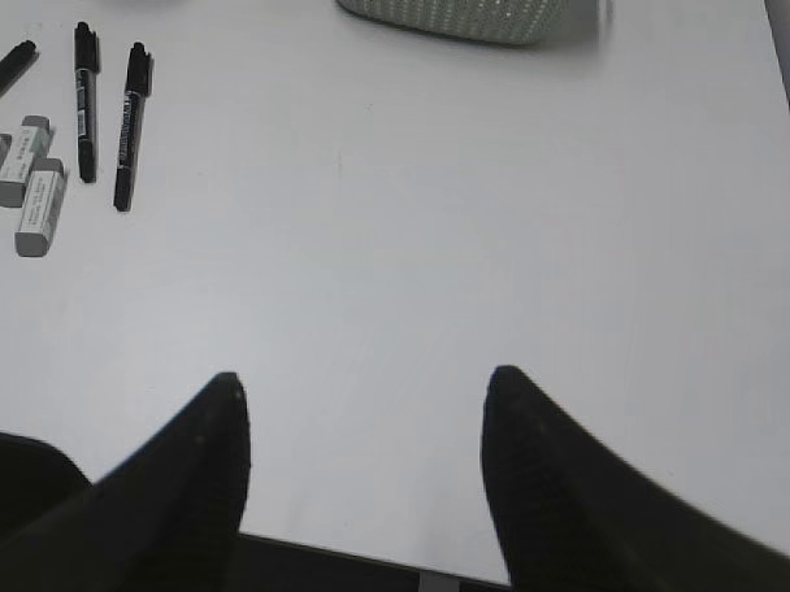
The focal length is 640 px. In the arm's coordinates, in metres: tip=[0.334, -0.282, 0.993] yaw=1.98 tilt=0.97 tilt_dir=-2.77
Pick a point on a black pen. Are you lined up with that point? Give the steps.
Black pen: pixel (138, 87)
Going straight down, the gripper lands at: (344, 571)
Gap right in the image: about -0.139 m
Gap up in the image: about 0.299 m
Image right, in the arm's axes = (cos(yaw), sin(yaw)) = (cos(1.98), sin(1.98)) = (-0.398, 0.917)
Image up, in the arm's axes = (-sin(yaw), cos(yaw)) = (-0.917, -0.398)
Move = gap right * image right + gap up * image up = -0.139 * (-0.398, 0.917) + 0.299 * (-0.917, -0.398) = (-0.219, -0.246) m
Goal = tip + move = (0.334, -0.282) + (-0.219, -0.246) = (0.115, -0.528) m
Distance to move = sqrt((-0.219)^2 + (-0.246)^2) = 0.329 m
Lined up (within 0.02 m)? 0.329 >= 0.02, so no
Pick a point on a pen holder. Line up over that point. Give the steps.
Pen holder: pixel (513, 22)
Going straight down, the gripper lands at: (344, 571)
Gap right in the image: about 0.122 m
Gap up in the image: about 0.366 m
Image right, in the arm's axes = (cos(yaw), sin(yaw)) = (cos(1.98), sin(1.98)) = (-0.398, 0.917)
Image up, in the arm's axes = (-sin(yaw), cos(yaw)) = (-0.917, -0.398)
Move = gap right * image right + gap up * image up = 0.122 * (-0.398, 0.917) + 0.366 * (-0.917, -0.398) = (-0.384, -0.034) m
Goal = tip + move = (0.334, -0.282) + (-0.384, -0.034) = (-0.050, -0.316) m
Distance to move = sqrt((-0.384)^2 + (-0.034)^2) = 0.386 m
Already lined up (within 0.02 m)? 0.386 >= 0.02, so no
